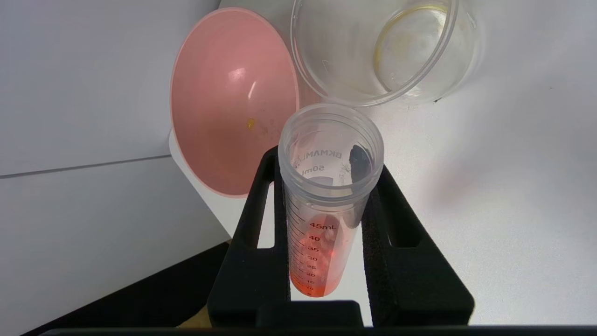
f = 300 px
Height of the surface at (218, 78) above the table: 4 cm.
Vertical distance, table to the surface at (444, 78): 0 cm.
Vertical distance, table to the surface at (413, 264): 17 cm.
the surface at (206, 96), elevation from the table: 5 cm.
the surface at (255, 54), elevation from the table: 3 cm.
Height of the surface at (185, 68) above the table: 7 cm.
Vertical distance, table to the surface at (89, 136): 10 cm.
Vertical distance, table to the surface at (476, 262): 0 cm.
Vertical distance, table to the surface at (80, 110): 12 cm.
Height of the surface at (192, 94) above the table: 6 cm.
